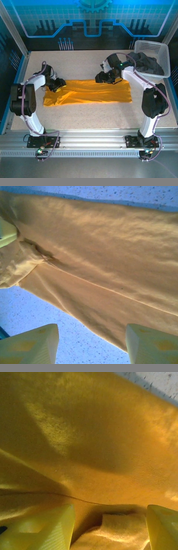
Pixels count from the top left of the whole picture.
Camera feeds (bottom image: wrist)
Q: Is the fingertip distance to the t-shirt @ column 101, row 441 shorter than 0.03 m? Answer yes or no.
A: No
